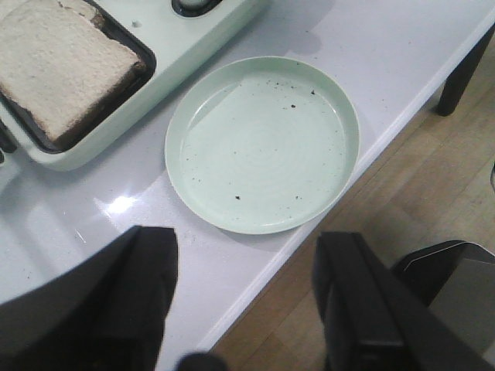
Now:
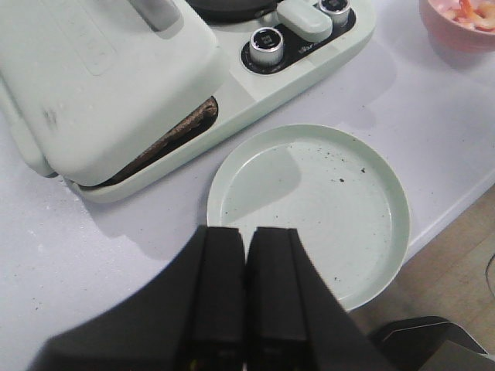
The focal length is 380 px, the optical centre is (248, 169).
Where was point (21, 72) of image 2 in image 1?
out of view
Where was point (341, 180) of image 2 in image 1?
[293, 106]
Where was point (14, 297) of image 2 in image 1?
[7, 271]
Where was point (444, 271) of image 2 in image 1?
[455, 196]
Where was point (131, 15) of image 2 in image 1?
out of view
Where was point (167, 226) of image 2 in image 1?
[135, 183]
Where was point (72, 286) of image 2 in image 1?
[57, 252]
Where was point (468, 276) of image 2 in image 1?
[480, 195]
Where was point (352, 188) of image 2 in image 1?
[304, 111]
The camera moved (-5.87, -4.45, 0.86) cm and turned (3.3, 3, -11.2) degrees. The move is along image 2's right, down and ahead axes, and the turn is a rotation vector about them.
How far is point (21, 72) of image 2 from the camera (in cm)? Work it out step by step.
Same point in image 1: out of view, so can't triangulate
Depth by eye: about 32.4 cm
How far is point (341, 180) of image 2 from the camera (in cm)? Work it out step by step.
Same point in image 1: (293, 106)
Lens distortion: small
With the camera's turn undone = (293, 106) rotated by (-3.3, -3, 11.2) degrees = (282, 136)
Disparity in x = 282 - 341 = -59 px
Pixels from centre = 282 - 248 = 34 px
Depth = (focal length * move right - pixels from centre * move ahead) / disparity = (380 * (-5.87) - 34 * 0.86) / (-59) = (-2230.6 - 29.24) / (-59) = -2259.84 / (-59) = 38.3 cm
